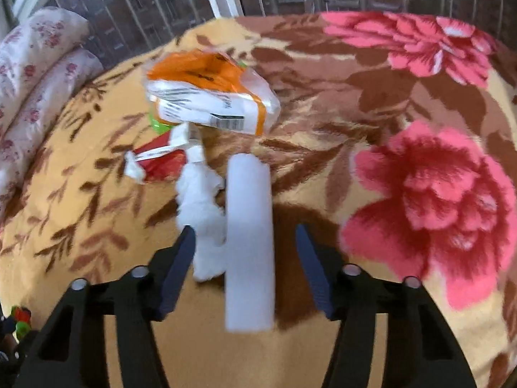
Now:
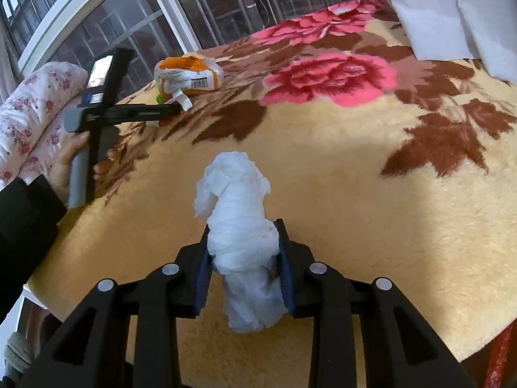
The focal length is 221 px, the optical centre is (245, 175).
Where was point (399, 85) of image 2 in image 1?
[512, 268]
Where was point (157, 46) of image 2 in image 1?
out of view
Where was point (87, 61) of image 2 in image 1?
[93, 4]
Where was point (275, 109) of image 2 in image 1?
hidden
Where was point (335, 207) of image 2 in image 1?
out of view
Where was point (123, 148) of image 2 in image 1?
[95, 195]
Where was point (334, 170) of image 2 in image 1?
out of view
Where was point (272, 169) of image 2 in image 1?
out of view
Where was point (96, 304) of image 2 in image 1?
on the gripper
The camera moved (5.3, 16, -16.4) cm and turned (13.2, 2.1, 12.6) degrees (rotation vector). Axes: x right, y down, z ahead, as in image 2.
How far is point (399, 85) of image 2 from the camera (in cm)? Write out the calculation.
Match in image 1: (512, 268)
Lens distortion: too large to triangulate
Depth by eye ≈ 21.7 cm
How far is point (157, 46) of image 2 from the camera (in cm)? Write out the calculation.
Match in image 1: out of view, so can't triangulate
Depth by eye ≈ 69.0 cm
